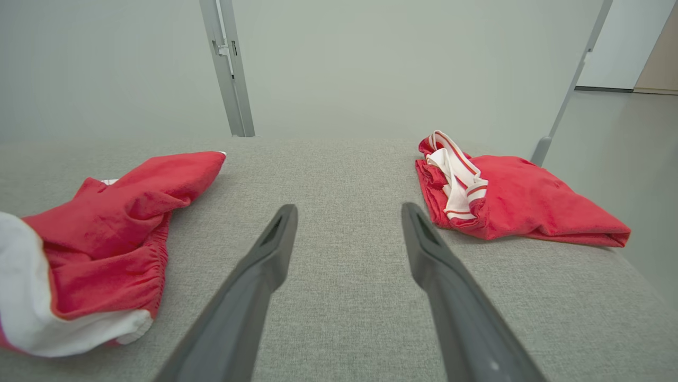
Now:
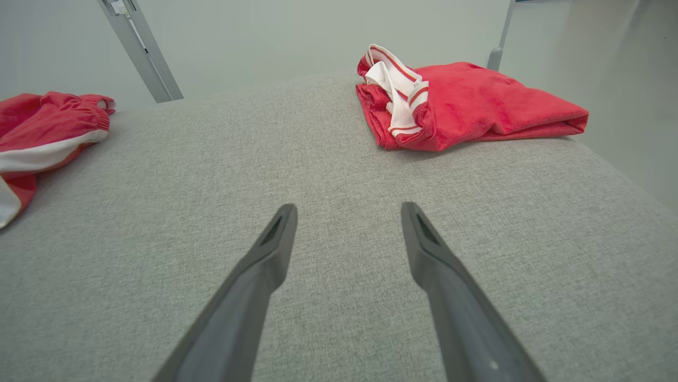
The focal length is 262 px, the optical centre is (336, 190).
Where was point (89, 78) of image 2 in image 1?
[182, 100]
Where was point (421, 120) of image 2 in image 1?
[477, 212]
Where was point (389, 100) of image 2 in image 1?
[446, 182]
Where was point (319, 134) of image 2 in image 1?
[380, 199]
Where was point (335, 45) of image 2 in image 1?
[393, 111]
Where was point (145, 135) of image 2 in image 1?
[234, 168]
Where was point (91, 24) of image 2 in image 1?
[197, 59]
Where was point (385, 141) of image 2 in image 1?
[440, 220]
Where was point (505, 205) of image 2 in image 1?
[543, 304]
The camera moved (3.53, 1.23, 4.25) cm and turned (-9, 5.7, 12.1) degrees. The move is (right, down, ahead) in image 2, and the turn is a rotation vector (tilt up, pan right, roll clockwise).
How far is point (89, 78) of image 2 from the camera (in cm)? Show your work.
Same point in image 1: (182, 100)
Lens distortion: too large to triangulate
Estimated depth ≈ 62.7 cm
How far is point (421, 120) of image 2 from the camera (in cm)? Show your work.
Same point in image 1: (477, 212)
Lens distortion: small
Without the rotation = (477, 212) rotated by (9, -5.7, -12.1) degrees = (443, 145)
Parallax in y = 145 - 120 = 25 px
Pixels from centre = 145 - 190 = -45 px
Depth = (focal length * move down - pixels from centre * move ahead) / parallax = (262 * 1.23 - (-45) * 4.25) / 25 = (322.26 - (-191.25)) / 25 = 513.51 / 25 = 20.5 cm
